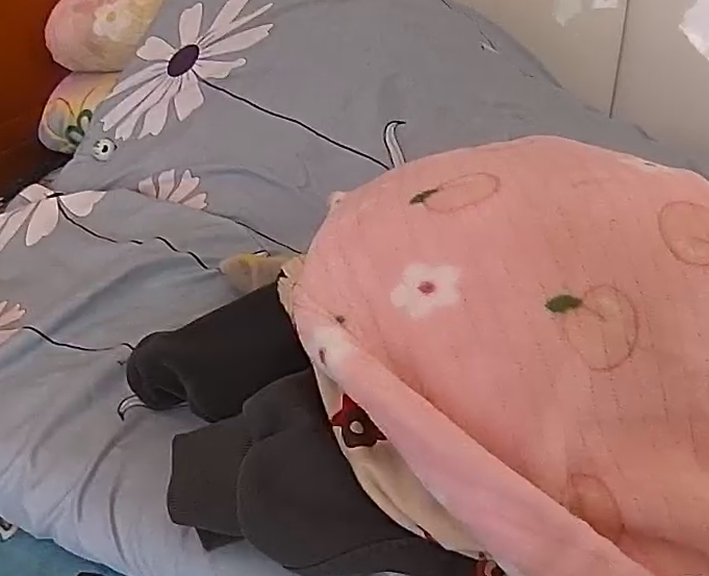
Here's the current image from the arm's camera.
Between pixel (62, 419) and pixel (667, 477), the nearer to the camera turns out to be pixel (667, 477).
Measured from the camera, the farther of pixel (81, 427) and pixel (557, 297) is pixel (81, 427).
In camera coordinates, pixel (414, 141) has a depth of 30.6 inches.
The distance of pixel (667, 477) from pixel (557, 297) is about 3.9 inches.
